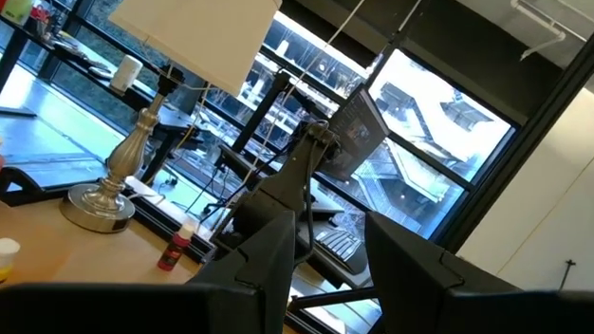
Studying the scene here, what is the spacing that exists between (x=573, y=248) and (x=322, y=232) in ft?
10.096

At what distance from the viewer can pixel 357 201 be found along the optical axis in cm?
348.0

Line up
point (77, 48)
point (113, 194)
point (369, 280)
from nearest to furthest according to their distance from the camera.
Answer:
point (113, 194), point (369, 280), point (77, 48)

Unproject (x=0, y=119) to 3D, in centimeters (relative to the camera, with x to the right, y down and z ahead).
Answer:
(-226.0, -36.4, 235.5)

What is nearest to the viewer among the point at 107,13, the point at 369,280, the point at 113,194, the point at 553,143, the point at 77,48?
the point at 113,194

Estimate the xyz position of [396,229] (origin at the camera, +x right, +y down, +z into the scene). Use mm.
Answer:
(29, 18, 88)

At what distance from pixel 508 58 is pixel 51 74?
495.1 centimetres

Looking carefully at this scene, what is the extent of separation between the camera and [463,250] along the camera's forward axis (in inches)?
119.16

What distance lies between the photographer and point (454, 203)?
3400mm

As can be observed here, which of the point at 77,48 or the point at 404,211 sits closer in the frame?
the point at 77,48

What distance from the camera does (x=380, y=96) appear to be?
3.376 meters

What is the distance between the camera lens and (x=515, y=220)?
9.566ft

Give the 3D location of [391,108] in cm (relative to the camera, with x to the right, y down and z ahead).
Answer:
(104.0, -64.1, 337.4)

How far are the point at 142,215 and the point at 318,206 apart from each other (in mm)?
747

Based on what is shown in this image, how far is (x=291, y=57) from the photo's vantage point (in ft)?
11.025

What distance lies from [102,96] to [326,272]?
139.50 inches

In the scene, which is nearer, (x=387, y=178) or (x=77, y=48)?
(x=77, y=48)

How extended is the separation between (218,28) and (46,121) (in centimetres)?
305.5

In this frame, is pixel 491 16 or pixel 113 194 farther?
pixel 491 16

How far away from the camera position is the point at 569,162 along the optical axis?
110.11 inches

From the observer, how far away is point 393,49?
10.560 feet

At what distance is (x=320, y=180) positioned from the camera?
3.422m

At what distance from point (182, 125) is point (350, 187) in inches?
77.62
